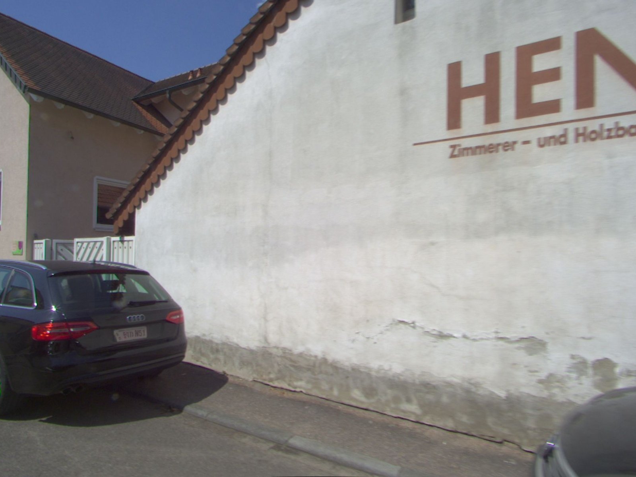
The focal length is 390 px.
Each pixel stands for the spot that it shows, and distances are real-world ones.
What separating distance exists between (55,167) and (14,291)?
23.5 feet

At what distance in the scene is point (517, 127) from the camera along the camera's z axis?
325cm

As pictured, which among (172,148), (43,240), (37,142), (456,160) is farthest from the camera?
(37,142)

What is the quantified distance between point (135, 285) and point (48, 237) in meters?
6.19

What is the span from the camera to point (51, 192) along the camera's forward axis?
9.74m

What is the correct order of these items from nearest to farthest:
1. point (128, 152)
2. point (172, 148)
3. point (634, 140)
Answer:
point (634, 140)
point (172, 148)
point (128, 152)

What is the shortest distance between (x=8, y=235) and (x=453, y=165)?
11.0 metres

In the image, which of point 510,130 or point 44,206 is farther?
point 44,206

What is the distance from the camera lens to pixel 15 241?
9496 mm

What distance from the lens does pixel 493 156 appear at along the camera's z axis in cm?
336

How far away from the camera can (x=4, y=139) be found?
10.0 meters

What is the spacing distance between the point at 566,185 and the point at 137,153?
1163 cm

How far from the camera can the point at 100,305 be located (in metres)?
4.53

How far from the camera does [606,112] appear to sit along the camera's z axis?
293 centimetres

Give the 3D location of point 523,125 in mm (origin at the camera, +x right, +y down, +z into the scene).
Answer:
(1686, -893, 3224)

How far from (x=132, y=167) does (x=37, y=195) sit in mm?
2708

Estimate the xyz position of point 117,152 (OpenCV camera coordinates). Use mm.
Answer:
(-5780, -2381, 11246)

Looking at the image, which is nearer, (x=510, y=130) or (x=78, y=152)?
(x=510, y=130)

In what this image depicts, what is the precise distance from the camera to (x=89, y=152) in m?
10.5

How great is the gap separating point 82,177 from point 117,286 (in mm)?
7044

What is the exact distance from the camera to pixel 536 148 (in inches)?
125

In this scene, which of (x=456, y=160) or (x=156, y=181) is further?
(x=156, y=181)

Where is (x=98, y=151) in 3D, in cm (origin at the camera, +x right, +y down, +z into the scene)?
(-605, -230, 1077)
